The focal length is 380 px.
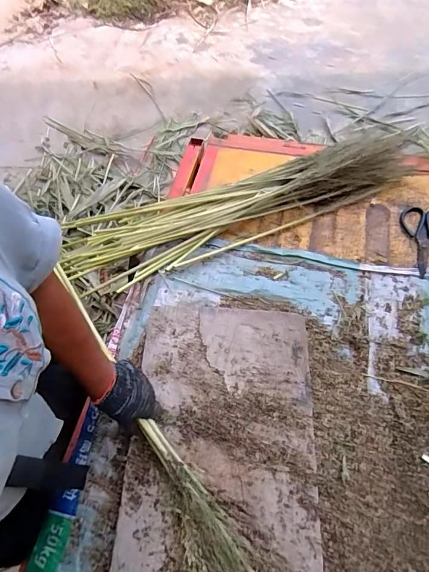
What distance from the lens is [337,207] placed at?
929 millimetres

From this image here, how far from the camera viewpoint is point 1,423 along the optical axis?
299 mm

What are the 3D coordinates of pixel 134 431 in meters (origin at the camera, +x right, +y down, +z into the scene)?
(-0.127, 0.233, 0.606)

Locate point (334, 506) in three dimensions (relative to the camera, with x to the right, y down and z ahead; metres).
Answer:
(0.184, 0.336, 0.578)

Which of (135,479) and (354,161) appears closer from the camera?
(135,479)

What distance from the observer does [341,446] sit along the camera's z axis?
0.630 metres

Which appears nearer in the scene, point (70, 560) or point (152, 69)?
point (70, 560)

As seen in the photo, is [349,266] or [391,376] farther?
[349,266]

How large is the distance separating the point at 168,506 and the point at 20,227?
1.516 ft

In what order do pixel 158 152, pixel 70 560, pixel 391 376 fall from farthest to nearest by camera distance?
1. pixel 158 152
2. pixel 391 376
3. pixel 70 560

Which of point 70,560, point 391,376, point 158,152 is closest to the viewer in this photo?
point 70,560

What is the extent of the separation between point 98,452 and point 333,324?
502 millimetres

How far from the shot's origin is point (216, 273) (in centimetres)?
83.9

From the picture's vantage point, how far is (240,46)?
2.419 m

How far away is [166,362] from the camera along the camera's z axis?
69.3cm

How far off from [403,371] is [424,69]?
2182mm

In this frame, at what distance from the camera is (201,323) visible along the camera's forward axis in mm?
730

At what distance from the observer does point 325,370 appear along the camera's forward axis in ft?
2.315

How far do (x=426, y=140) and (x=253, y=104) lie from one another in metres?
1.223

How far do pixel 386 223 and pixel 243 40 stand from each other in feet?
6.780

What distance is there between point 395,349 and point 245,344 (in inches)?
11.72

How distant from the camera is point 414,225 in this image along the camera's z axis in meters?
0.892

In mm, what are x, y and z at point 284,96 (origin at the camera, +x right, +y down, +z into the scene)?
(393, -1062, 2122)
